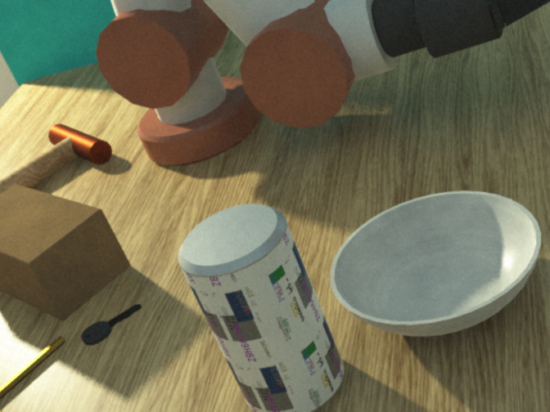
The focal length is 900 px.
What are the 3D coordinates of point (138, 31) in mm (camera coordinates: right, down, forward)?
(-125, -161, 827)

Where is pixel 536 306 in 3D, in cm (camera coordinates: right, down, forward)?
(16.2, 6.2, 55.9)

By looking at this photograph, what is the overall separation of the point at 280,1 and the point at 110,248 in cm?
25.6

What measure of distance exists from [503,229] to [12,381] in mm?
375

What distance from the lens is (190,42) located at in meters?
0.84

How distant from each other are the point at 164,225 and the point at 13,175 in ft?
0.79

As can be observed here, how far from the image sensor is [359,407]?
21.18 inches

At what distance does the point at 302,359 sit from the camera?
1.721 ft

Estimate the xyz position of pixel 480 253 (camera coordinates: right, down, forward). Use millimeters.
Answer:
(140, 32, 611)

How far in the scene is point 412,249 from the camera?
632 mm

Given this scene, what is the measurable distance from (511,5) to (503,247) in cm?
21.8

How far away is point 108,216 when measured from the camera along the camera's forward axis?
2.819 ft

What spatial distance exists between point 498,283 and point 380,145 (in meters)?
0.24

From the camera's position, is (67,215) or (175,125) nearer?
(67,215)

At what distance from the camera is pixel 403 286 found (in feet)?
2.01

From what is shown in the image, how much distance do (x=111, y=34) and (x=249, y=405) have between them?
421 mm

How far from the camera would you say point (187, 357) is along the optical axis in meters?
0.63

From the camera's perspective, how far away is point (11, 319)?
0.76 m

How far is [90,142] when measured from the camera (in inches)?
37.70
